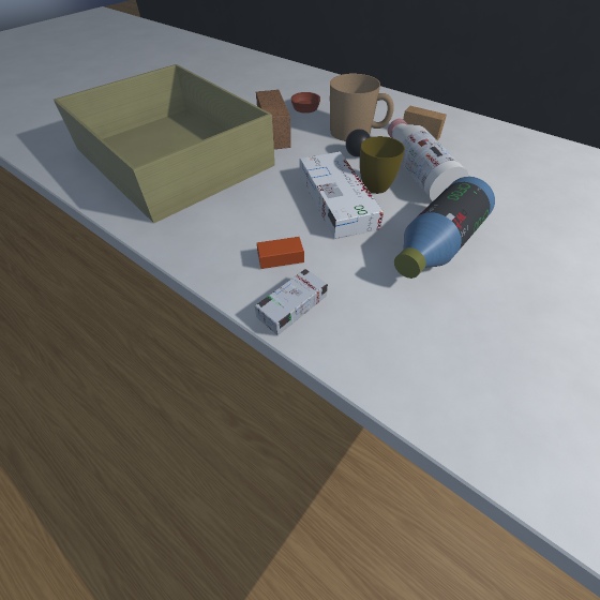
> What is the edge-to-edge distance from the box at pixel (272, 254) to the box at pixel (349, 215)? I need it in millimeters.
46
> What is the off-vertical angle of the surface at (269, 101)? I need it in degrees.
90
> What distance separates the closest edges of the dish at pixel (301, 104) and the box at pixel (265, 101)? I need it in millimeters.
40
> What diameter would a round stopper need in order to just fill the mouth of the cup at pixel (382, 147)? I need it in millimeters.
55
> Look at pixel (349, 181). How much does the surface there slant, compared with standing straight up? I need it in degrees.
90
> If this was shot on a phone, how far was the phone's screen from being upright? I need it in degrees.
51
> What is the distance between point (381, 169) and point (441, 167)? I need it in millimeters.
75
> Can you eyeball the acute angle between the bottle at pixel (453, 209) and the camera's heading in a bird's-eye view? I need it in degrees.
41
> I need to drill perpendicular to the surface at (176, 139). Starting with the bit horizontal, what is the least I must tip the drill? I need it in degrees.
90
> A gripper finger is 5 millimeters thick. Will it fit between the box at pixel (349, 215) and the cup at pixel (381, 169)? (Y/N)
Y.
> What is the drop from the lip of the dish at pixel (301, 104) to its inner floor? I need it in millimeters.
13
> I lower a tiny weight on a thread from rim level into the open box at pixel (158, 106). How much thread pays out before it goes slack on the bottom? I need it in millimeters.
74
